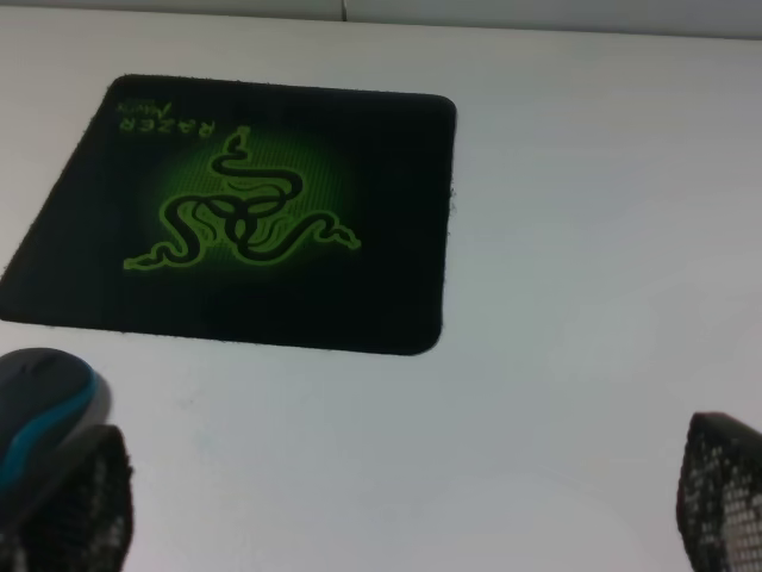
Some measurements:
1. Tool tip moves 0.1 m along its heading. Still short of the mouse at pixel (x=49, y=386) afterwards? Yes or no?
Yes.
